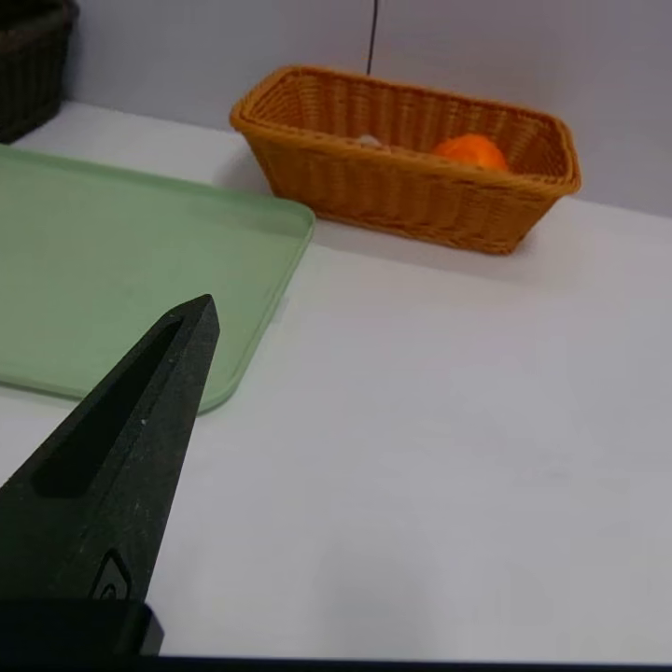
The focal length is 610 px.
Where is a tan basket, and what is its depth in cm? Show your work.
Position in the image: (393, 189)
Edge pixels: (233, 126), (569, 193)
Size in the image = sqrt((569 - 233)^2 + (193 - 126)^2) = 343 px
Physical size ≈ 26.5 cm
Distance from the camera = focal length * physical size / size in the image = 610 * 26.5 / 343 = 47.1 cm
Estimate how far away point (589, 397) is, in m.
0.413
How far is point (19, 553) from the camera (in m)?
0.064
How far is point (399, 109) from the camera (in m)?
0.618
